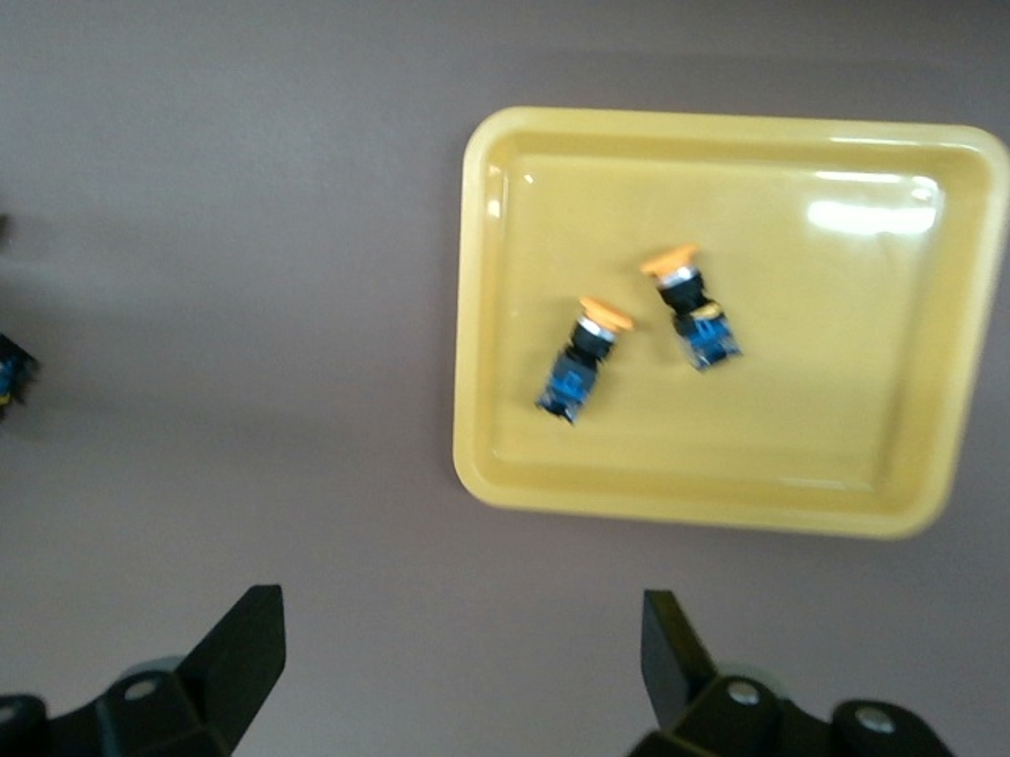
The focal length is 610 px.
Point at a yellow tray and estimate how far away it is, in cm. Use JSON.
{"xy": [849, 235], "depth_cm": 40.2}
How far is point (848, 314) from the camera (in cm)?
41.3
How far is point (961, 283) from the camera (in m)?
0.384
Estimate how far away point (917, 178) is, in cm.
39.1
